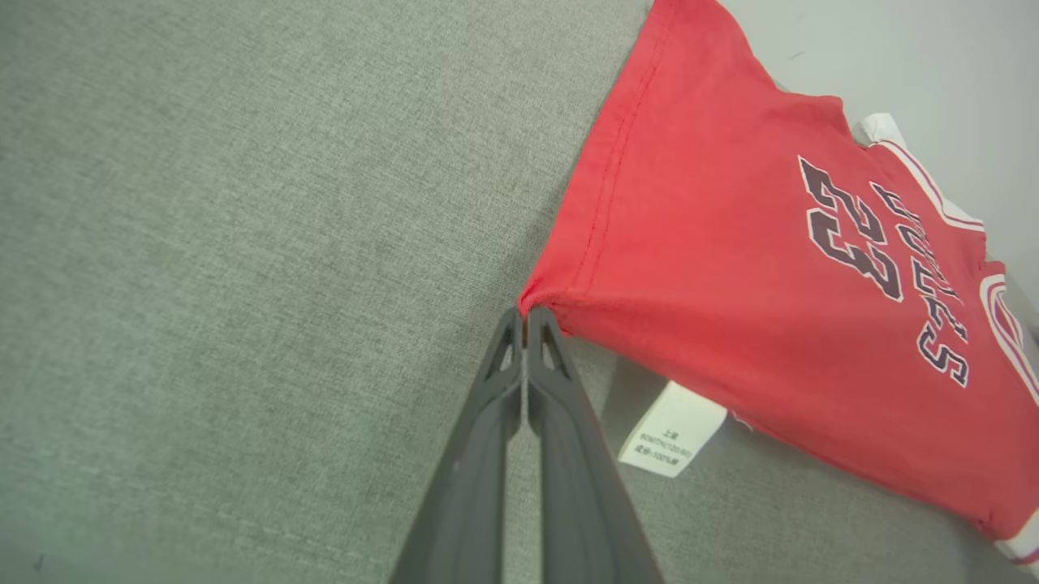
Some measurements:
Give your best guess for how wide the white printed care label is. (in cm)
The real-world width of the white printed care label is close to 3.3 cm.
I need the actual distance from the red garment at 763,260 to the white printed care label at 683,418, not the on-screen one. (in cm)
The vector from the red garment at 763,260 to the white printed care label at 683,418 has a length of 10.5 cm.
Which has the larger distance to the camera, the white printed care label or the red garment?
As for the white printed care label and the red garment, the farther away is the red garment.
